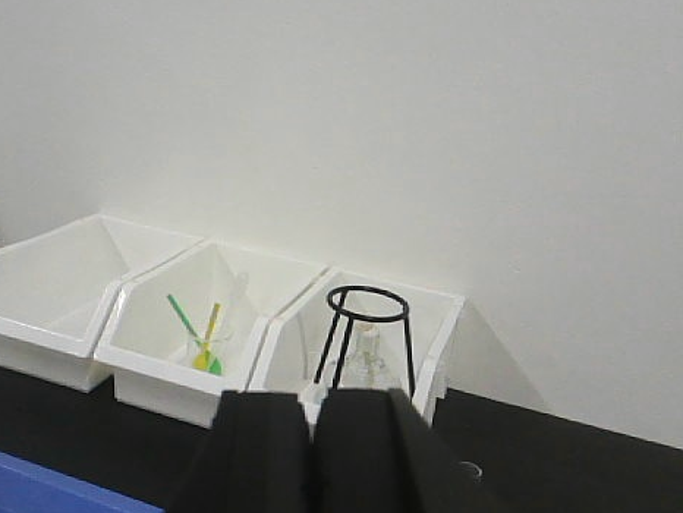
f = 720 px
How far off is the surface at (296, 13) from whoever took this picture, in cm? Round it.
Approximately 77 centimetres.

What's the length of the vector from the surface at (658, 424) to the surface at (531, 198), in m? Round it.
Approximately 0.27 metres.

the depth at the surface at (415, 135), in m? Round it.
Approximately 0.77 metres.

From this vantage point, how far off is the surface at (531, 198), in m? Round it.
Approximately 0.76 metres.

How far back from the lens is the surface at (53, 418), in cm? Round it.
Approximately 67 centimetres.

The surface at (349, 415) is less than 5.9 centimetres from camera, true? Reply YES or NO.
NO.

